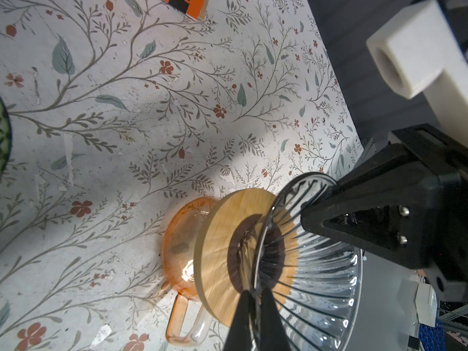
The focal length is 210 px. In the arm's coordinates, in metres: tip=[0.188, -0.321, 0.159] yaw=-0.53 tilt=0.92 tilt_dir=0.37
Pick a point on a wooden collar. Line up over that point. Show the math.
Wooden collar: pixel (218, 247)
Spot straight below the gripper: (201, 281)
Gap right in the picture ≈ 0.011 m
Gap up in the picture ≈ 0.019 m
Picture right, in the arm's axes = (cos(yaw), sin(yaw)) = (cos(-0.53), sin(-0.53)) = (0.863, -0.506)
Picture up, in the arm's axes = (-sin(yaw), cos(yaw)) = (0.506, 0.863)
Move = gap right × picture right + gap up × picture up = 0.011 × (0.863, -0.506) + 0.019 × (0.506, 0.863) = (0.019, 0.011) m
Target = tip + move = (0.188, -0.321) + (0.019, 0.011) = (0.207, -0.310) m
Length of the move = √(0.019² + 0.011²) = 0.022 m
Lined up before moving (within 0.02 m)? 0.022 ≥ 0.02, so no
